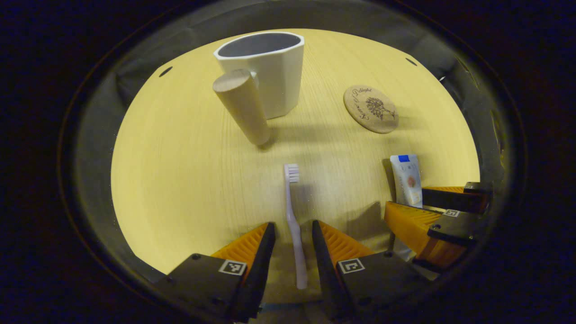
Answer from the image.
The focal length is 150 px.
The camera is separated from the surface at (x=296, y=162) by 6.7 inches.
The surface at (x=311, y=56) is at a depth of 8.6 inches.
Along the camera's viewing axis, the surface at (x=265, y=259) is 3.5 inches out.
